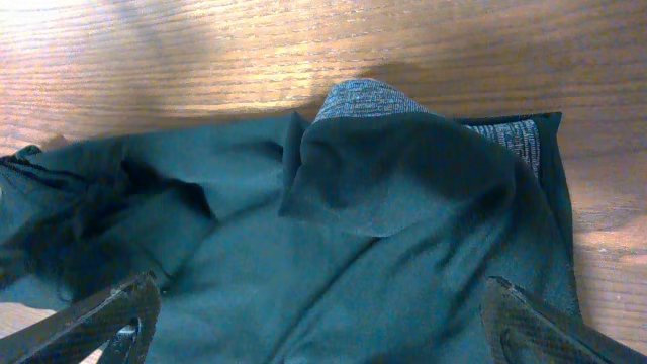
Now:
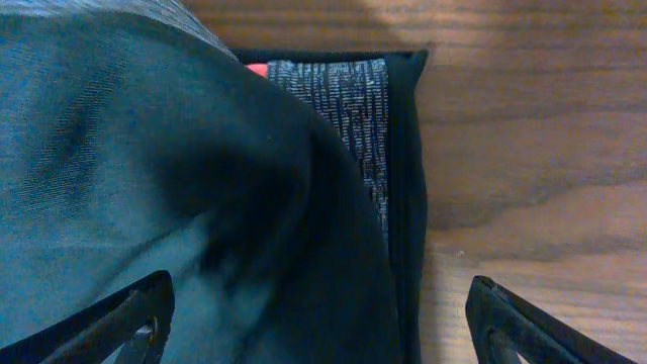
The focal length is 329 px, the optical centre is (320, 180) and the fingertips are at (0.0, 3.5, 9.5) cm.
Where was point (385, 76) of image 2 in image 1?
[536, 130]
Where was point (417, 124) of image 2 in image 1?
[560, 159]
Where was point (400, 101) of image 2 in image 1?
[547, 145]
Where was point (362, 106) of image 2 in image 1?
[521, 150]
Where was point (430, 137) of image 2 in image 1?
[569, 167]
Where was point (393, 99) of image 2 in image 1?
[543, 144]
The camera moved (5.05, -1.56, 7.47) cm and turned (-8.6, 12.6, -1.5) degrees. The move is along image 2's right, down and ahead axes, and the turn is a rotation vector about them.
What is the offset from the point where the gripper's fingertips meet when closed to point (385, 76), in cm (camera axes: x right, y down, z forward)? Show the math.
Match in image 1: (536, 130)
Lens distortion: small
With the camera's turn undone = (536, 130) rotated by (8.6, -12.6, 1.5) degrees = (451, 91)
Shift in x = 451 - 385 = 66 px
Pixels from centre = 451 - 320 = 131 px
Depth = (focal length · move right - pixels from centre · move ahead) / shift = (329 · 5.05 - 131 · 7.47) / 66 = (1661.45 - 978.57) / 66 = 682.88 / 66 = 10.3 cm
Right of the camera = (x - centre x) · depth / focal length = (385 - 320) · 10.3 / 329 = 2.0 cm
Down from the camera = (y - centre y) · depth / focal length = (76 - 180) · 10.3 / 329 = -3.3 cm
Offset = (right, down, depth) - fingertips = (2.0, -3.3, 10.3) - (0.0, 3.5, 9.5) = (2.0, -6.8, 0.8) cm
Between the fingers? no
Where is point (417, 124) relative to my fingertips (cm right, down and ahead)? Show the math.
Match in image 1: (560, 159)
Lens distortion: too large to triangulate
Estimated depth ≈ 10.6 cm
Right of the camera = (x - centre x) · depth / focal length = (417 - 320) · 10.6 / 329 = 3.1 cm
Down from the camera = (y - centre y) · depth / focal length = (124 - 180) · 10.6 / 329 = -1.8 cm
Offset = (right, down, depth) - fingertips = (3.1, -1.8, 10.6) - (0.0, 3.5, 9.5) = (3.1, -5.3, 1.1) cm
Between the fingers? no
